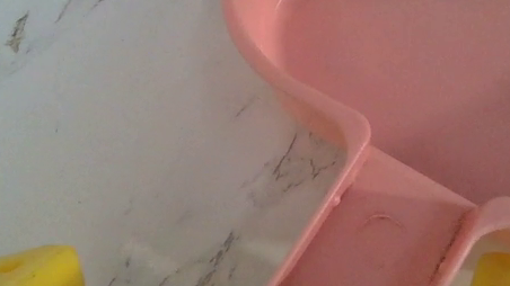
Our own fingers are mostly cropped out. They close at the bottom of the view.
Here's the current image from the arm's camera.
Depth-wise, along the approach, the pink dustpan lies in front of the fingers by 0.062 m.
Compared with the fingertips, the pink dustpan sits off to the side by 0.046 m to the right.
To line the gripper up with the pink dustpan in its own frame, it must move 0.040 m up.
